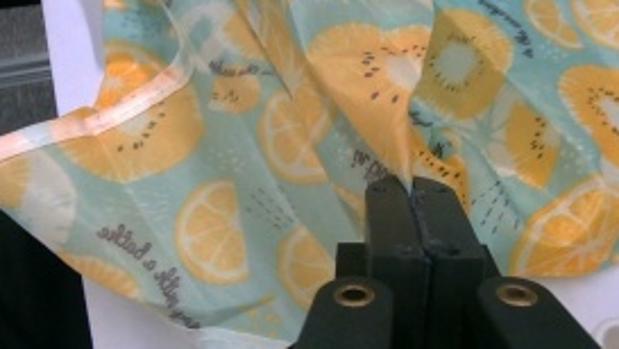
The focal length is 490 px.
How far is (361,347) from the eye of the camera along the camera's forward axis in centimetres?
6.1

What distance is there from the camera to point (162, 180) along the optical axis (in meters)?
0.169

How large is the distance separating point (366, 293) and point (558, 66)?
0.500ft

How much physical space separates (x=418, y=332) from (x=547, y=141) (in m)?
0.112

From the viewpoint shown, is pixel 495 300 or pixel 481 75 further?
pixel 481 75

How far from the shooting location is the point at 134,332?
0.508ft

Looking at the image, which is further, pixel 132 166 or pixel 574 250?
pixel 132 166

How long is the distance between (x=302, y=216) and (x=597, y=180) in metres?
0.098

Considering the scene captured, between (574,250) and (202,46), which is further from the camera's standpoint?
(202,46)

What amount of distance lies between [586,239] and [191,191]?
129mm

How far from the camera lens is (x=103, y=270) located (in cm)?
15.3

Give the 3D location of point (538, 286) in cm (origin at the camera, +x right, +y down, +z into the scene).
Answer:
(3.5, 1.7, 7.1)

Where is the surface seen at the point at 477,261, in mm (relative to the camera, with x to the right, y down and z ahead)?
(27, 14, 78)

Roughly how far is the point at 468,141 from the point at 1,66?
4.211 ft

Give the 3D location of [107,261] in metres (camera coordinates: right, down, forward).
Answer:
(-0.060, 0.026, 0.154)

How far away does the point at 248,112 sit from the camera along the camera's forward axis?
0.174 meters

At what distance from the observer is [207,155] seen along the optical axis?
17.2cm

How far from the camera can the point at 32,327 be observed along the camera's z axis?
0.806ft

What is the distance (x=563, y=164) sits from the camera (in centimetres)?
16.0

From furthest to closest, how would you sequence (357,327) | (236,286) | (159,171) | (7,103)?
(7,103)
(159,171)
(236,286)
(357,327)

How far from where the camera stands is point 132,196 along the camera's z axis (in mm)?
166

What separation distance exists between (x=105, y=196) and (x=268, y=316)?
2.69 inches

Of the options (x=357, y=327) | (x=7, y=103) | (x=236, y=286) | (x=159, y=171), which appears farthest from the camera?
(x=7, y=103)
